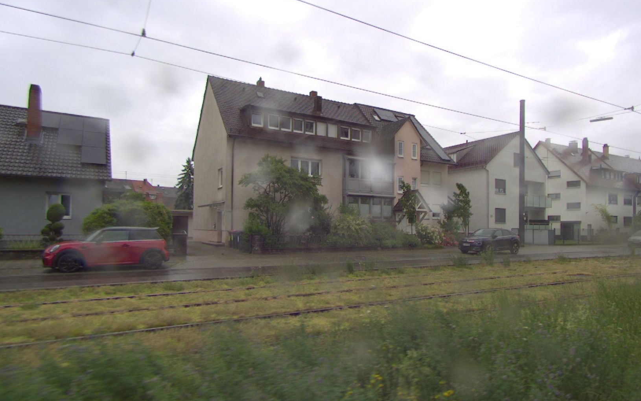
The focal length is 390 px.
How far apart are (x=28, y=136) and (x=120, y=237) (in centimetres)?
1262

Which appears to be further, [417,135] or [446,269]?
[417,135]

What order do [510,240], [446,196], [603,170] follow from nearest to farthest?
1. [510,240]
2. [446,196]
3. [603,170]

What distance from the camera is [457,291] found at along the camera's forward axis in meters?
8.62

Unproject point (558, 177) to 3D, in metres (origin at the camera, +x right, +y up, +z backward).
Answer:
(29.60, 2.71, -48.58)

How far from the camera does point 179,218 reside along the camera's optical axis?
1628 inches

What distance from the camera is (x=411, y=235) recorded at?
26.4 meters

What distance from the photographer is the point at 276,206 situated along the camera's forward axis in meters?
21.0

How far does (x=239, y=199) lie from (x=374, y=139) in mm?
12318

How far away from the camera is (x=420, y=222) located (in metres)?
27.3

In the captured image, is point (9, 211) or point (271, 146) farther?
point (271, 146)

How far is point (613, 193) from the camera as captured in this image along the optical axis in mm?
49581

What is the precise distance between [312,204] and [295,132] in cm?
655

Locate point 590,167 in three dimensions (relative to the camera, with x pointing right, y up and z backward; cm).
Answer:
(3410, 391, -4932)

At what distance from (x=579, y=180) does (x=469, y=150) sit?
50.6 feet

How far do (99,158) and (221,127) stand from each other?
737cm

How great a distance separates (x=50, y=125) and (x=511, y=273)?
24.5m

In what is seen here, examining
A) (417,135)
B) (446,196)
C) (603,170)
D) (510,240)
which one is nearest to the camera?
(510,240)

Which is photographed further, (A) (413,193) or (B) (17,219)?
(A) (413,193)

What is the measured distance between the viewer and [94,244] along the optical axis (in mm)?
12612

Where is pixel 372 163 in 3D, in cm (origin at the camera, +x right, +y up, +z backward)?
(430, 295, -3235)

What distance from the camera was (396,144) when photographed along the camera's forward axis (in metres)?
31.0

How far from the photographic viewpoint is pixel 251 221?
20.7 metres
